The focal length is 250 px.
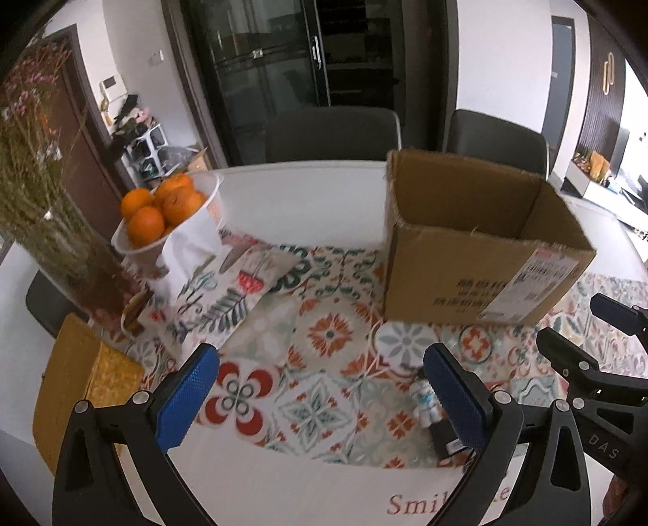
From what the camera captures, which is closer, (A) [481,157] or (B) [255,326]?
(B) [255,326]

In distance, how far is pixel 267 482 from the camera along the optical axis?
19.5cm

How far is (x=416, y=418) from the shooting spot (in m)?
0.221

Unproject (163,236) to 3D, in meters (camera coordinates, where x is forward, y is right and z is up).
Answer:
(0.359, -0.268, 0.066)

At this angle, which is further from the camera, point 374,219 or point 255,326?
point 374,219

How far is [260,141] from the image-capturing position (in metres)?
1.496

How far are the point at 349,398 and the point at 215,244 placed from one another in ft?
0.796

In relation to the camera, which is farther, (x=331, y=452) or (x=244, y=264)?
(x=244, y=264)

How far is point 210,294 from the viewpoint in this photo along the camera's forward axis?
0.282 m

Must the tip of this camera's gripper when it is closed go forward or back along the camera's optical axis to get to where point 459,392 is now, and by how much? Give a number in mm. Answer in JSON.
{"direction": "back", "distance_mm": 58}

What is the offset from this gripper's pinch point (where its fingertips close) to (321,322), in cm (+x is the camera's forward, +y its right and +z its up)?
(18.1, 0.1, -2.5)

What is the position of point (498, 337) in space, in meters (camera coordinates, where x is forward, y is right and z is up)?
(0.259, 0.233, -0.082)

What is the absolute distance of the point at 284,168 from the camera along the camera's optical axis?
0.583 meters

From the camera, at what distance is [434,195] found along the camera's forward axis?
0.975ft

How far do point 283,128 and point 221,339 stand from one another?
57.9 centimetres

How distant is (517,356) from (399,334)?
0.171 m

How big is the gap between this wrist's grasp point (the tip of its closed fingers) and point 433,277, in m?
0.137

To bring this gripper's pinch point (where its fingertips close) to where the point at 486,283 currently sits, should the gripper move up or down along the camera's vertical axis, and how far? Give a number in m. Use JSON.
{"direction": "up", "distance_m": 0.027}

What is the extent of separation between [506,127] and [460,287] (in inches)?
28.54

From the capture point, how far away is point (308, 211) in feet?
1.496

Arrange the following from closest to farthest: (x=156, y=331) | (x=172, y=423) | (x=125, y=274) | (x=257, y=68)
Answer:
(x=172, y=423) < (x=156, y=331) < (x=125, y=274) < (x=257, y=68)

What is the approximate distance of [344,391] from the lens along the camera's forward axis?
0.255 m

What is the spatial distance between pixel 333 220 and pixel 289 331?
8.54 inches

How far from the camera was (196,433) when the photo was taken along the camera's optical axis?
0.232 m

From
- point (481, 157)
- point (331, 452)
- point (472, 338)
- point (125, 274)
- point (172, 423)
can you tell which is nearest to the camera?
point (172, 423)

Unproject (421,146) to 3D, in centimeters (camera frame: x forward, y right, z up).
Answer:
(141.6, 67.3, 86.3)

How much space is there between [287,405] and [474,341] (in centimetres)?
24.0
